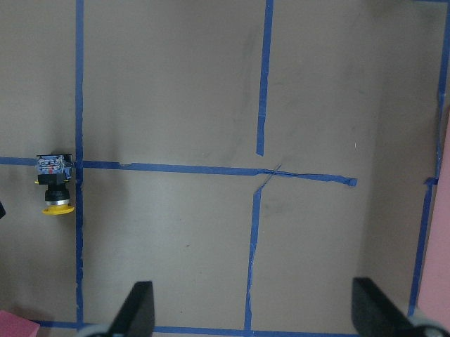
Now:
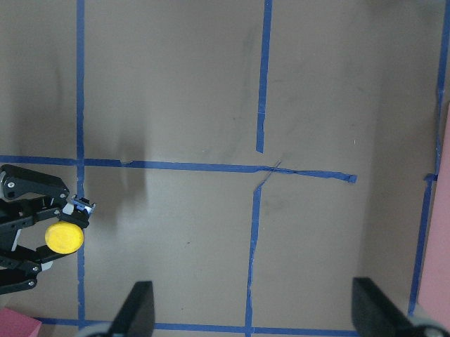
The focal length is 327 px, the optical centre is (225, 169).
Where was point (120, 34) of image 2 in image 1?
[120, 36]
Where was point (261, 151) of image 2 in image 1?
[261, 154]
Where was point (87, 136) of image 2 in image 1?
[86, 138]
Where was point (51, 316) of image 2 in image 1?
[49, 319]
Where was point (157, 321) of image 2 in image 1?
[156, 324]
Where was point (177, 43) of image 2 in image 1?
[177, 45]
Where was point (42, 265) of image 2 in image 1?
moved
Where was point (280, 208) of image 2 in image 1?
[280, 212]
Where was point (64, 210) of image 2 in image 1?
moved
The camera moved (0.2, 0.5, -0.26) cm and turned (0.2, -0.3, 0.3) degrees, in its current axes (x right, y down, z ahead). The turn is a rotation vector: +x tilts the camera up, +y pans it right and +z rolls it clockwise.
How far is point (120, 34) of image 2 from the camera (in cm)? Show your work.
Match in image 1: (120, 36)
Lens distortion: small
With the camera's turn undone = (120, 36) rotated by (-0.2, 0.3, -0.3) degrees = (121, 38)
Disparity in y = 38 - 34 = 4 px, too small to triangulate
Depth ≈ 42.2 cm
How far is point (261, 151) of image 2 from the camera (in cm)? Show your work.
Match in image 1: (261, 154)
Lens distortion: small
With the camera's turn undone = (261, 154) rotated by (-0.2, 0.3, -0.3) degrees = (263, 155)
Disparity in y = 155 - 151 = 4 px, too small to triangulate
Depth ≈ 44.4 cm
